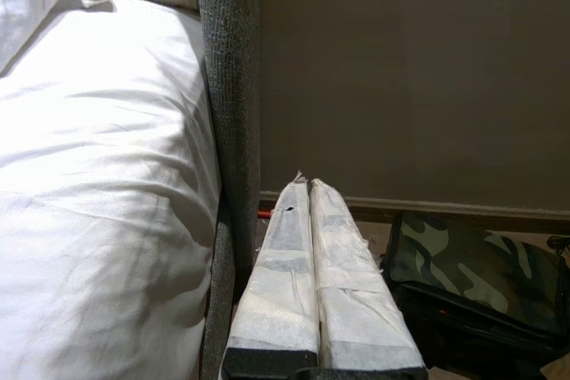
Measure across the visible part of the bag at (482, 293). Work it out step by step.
Actual span ≈ 28.1 cm
Endpoints: (458, 372), (500, 236)
Apparent span = √((500 - 458)² + (372 - 236)²) = 142 px
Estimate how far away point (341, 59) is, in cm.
67.3
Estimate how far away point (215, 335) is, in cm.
52.0
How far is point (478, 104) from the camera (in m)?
0.716
